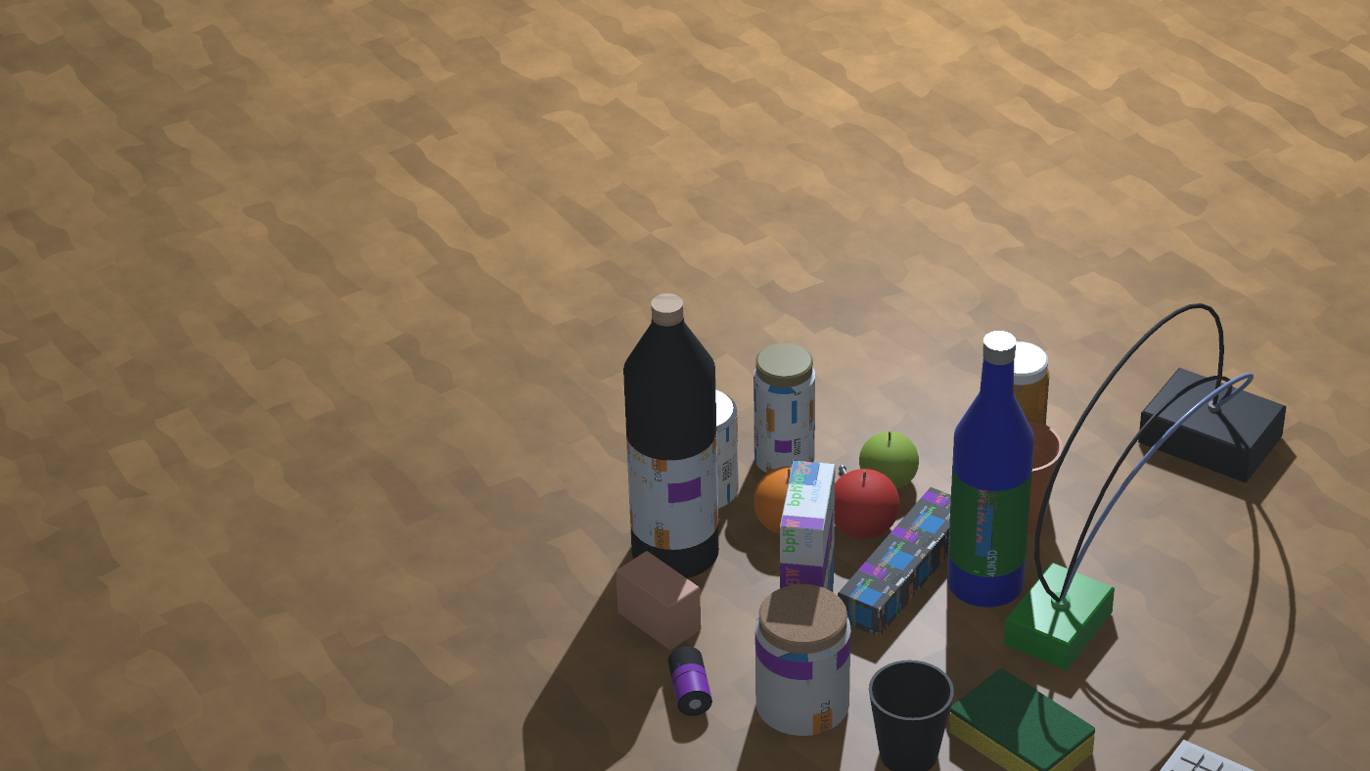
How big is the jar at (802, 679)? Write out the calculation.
Physical size ≈ 14.1 cm
Edges: (802, 584), (802, 735)
Size in the image = 735 − 584 = 151 px
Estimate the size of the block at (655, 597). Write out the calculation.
Physical size ≈ 9.9 cm
Edges: (617, 570), (700, 629)
Size in the image = √((700 − 617)² + (629 − 570)²) = 102 px
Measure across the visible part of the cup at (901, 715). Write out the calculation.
Physical size ≈ 6.7 cm
Edges: (873, 715), (947, 715)
Size in the image = 947 − 873 = 74 px
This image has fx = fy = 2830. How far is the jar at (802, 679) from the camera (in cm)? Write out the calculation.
Depth = focal length × physical size / size in the image = 2830 × 14.1 / 151 = 264.3 cm
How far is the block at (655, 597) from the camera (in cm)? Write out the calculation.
Depth = focal length × physical size / size in the image = 2830 × 9.9 / 102 = 274.7 cm
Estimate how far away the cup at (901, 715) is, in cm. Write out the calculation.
Depth = focal length × physical size / size in the image = 2830 × 6.7 / 74 = 256.2 cm
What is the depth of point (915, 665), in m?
2.600
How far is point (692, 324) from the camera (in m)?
3.142
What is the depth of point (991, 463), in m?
2.660
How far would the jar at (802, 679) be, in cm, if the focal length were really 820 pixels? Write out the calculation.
Depth = focal length × physical size / size in the image = 820 × 14.1 / 151 = 76.6 cm
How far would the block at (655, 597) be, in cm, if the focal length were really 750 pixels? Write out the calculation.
Depth = focal length × physical size / size in the image = 750 × 9.9 / 102 = 72.8 cm
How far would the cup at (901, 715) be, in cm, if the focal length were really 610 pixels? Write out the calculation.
Depth = focal length × physical size / size in the image = 610 × 6.7 / 74 = 55.2 cm
